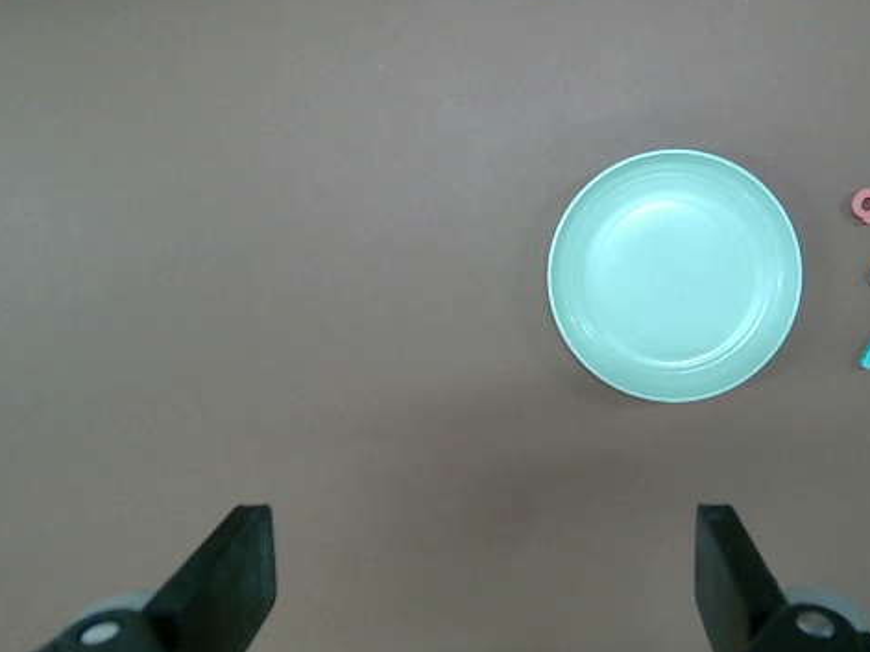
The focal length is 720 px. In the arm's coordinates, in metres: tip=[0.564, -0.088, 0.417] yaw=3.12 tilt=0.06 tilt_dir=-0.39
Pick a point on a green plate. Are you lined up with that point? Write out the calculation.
Green plate: pixel (676, 255)
Going straight down, the gripper lands at: (547, 295)
Error right in the image ≈ 0.103 m
Error up in the image ≈ 0.027 m
Image right, in the arm's axes = (cos(yaw), sin(yaw)) = (cos(3.12), sin(3.12)) = (-1.000, 0.022)
Image up, in the arm's axes = (-sin(yaw), cos(yaw)) = (-0.022, -1.000)
Move = error right · image right + error up · image up = 0.103 · (-1.000, 0.022) + 0.027 · (-0.022, -1.000) = (-0.104, -0.025) m
Target = tip + move = (0.564, -0.088) + (-0.104, -0.025) = (0.460, -0.113) m
Distance to move = √((-0.104)² + (-0.025)²) = 0.107 m
Lined up (within 0.02 m)? 0.107 ≥ 0.02, so no
